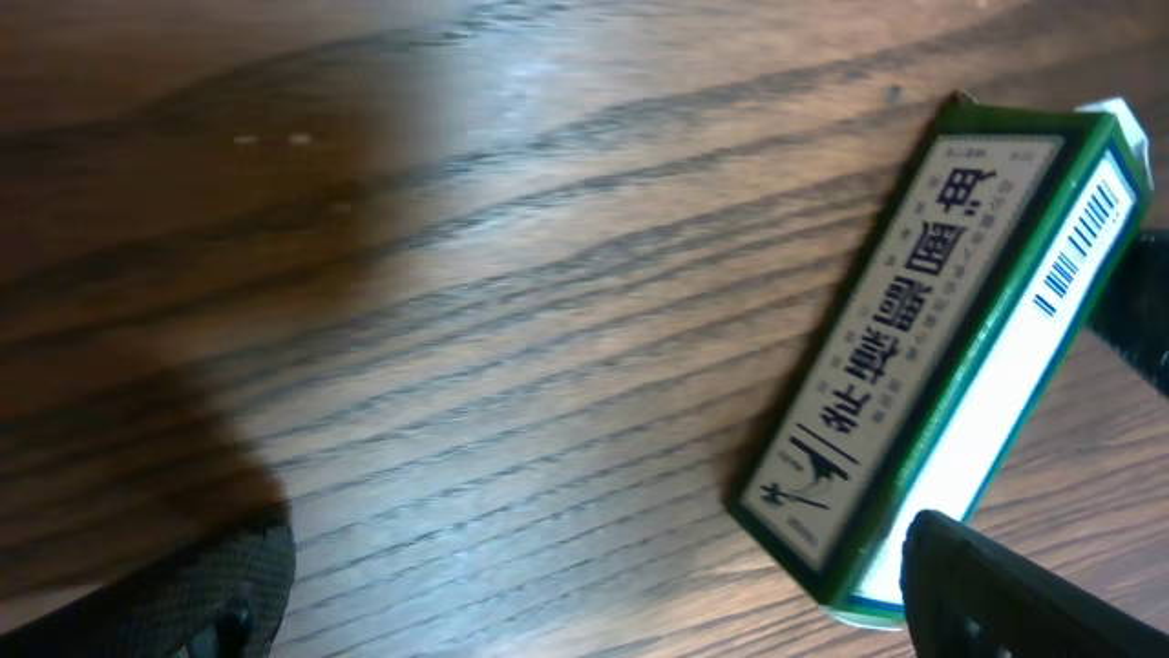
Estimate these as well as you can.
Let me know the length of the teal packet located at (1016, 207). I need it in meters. 0.095
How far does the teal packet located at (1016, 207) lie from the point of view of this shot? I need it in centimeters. 10.2
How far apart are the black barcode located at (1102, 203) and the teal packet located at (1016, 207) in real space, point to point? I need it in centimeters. 1.4
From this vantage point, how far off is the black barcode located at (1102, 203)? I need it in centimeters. 10.1
